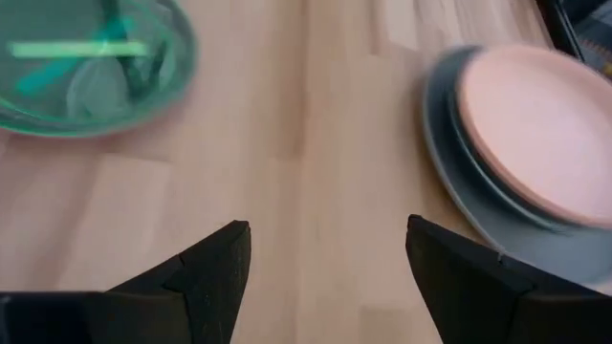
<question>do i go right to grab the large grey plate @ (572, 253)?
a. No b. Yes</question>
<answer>b.</answer>
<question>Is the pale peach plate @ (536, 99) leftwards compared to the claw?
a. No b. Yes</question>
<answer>a.</answer>
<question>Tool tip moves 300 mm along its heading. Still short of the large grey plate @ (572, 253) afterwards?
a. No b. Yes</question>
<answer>a.</answer>
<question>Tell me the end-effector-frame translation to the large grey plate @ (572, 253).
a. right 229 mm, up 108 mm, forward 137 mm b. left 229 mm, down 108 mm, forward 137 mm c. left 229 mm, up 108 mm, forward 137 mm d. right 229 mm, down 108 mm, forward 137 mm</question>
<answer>d.</answer>
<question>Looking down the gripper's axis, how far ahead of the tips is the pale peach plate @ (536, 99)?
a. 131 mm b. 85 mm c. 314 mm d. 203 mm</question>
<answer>d.</answer>
